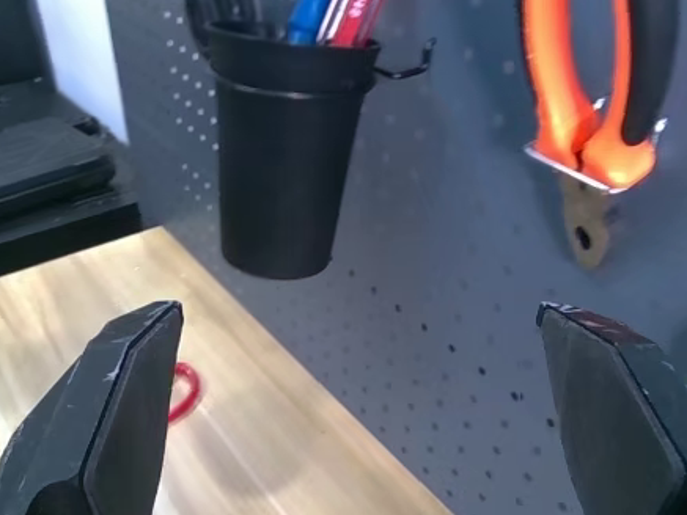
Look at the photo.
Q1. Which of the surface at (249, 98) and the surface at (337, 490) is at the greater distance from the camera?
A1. the surface at (337, 490)

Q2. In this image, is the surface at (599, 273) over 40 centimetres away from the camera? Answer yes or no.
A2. no

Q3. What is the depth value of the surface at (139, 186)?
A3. around 76.5 centimetres

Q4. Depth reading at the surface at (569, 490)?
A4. around 34.4 centimetres

